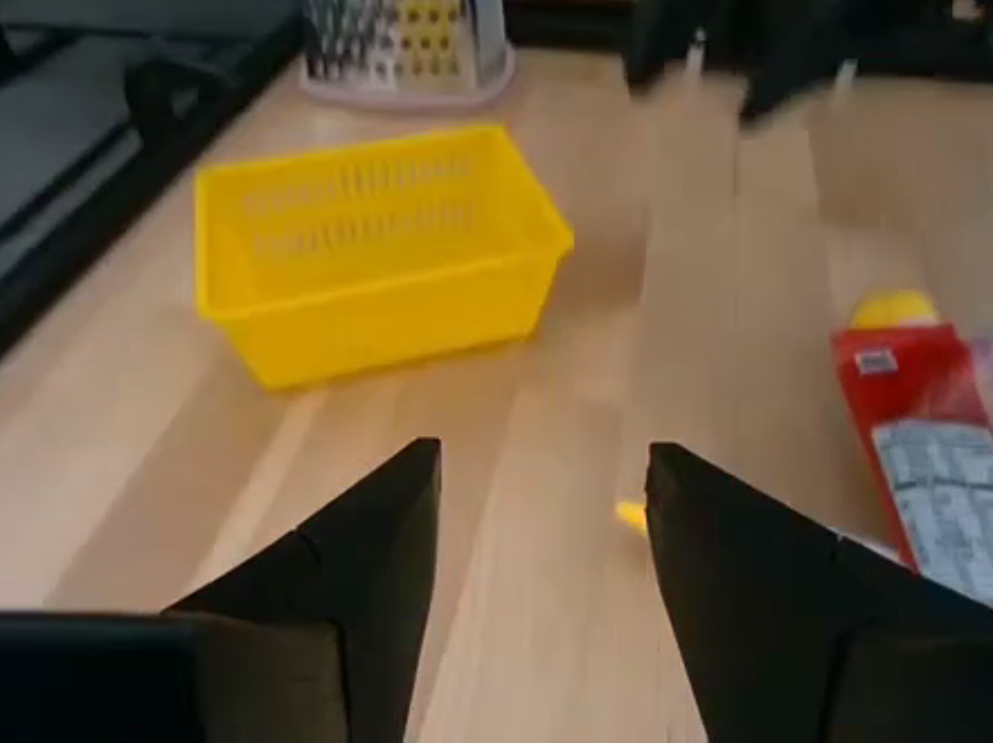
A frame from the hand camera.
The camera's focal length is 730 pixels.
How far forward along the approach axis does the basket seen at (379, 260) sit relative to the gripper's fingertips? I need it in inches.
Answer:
11.2 in
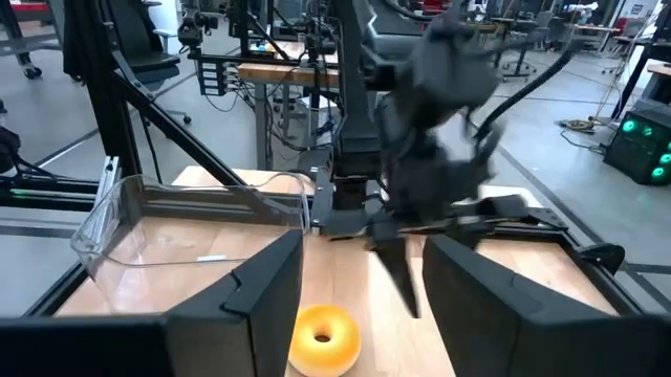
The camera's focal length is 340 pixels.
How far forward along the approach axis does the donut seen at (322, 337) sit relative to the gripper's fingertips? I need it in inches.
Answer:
8.0 in
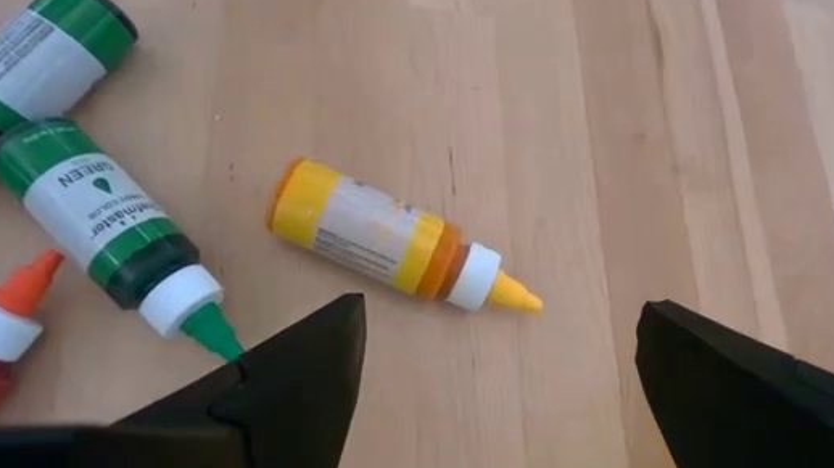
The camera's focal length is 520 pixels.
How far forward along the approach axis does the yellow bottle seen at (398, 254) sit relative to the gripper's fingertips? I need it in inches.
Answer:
3.8 in
